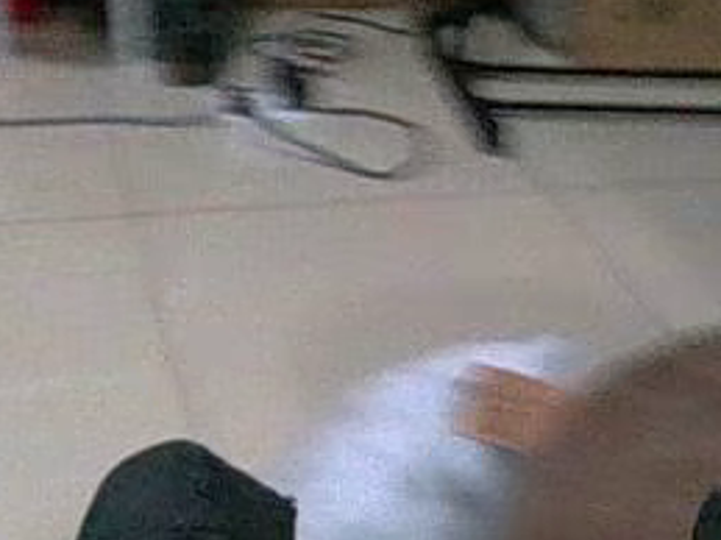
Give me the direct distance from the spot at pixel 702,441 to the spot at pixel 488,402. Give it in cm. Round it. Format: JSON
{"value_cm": 12}
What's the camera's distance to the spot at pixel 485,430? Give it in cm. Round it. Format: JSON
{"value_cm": 58}
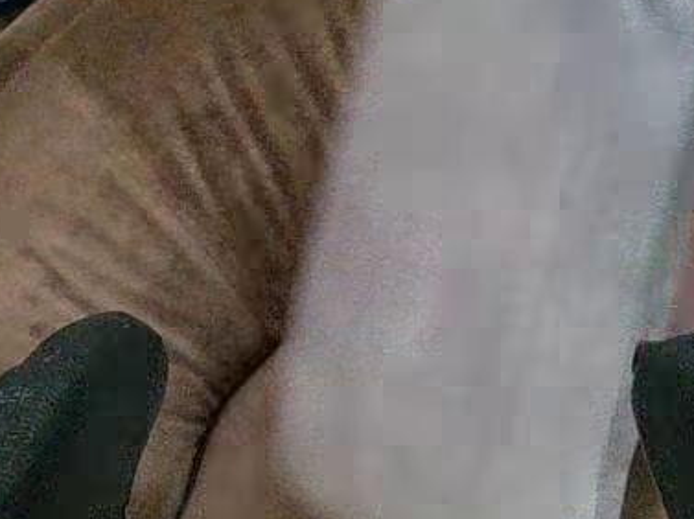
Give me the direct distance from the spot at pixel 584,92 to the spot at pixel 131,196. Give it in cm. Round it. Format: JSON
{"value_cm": 39}
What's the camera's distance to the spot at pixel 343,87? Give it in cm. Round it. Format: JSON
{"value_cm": 68}
